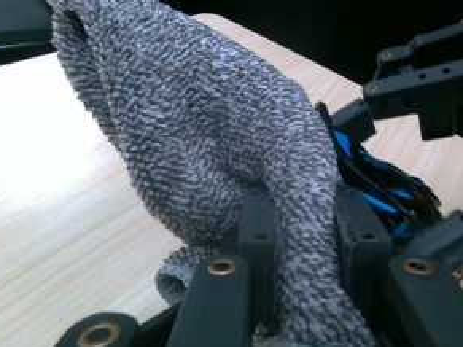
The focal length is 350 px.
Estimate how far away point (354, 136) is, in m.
0.18
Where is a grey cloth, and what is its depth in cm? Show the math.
Pixel: (209, 123)
Edges: (156, 216), (328, 141)
Apparent size = √((328 − 156)² + (216 − 141)²) = 188 px
True size ≈ 5.8 cm
Distance = focal length × true size ÷ apparent size = 350 × 5.8 ÷ 188 = 10.8 cm
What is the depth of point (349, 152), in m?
0.15
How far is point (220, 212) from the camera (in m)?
0.11
